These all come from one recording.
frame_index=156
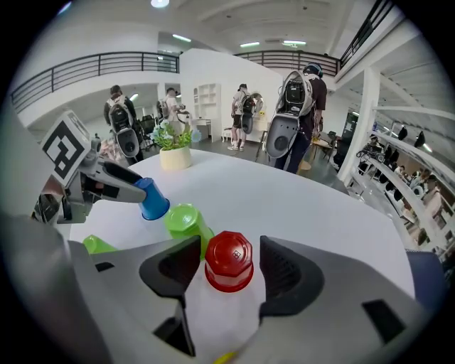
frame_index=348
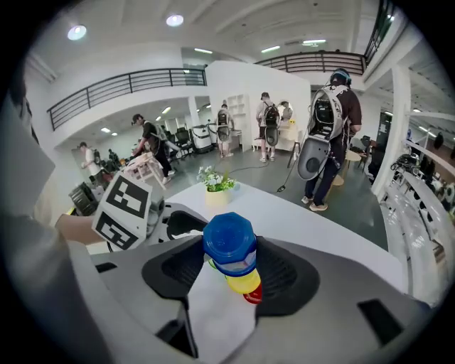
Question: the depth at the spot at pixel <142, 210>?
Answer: Approx. 0.12 m

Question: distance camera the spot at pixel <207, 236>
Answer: Approx. 0.09 m

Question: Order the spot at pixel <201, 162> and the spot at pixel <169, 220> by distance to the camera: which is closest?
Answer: The spot at pixel <169, 220>

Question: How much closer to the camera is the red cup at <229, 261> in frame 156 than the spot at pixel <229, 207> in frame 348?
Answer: 0.41 m

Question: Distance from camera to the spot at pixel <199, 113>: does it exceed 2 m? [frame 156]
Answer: Yes

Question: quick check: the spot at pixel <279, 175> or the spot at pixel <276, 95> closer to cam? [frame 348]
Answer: The spot at pixel <279, 175>

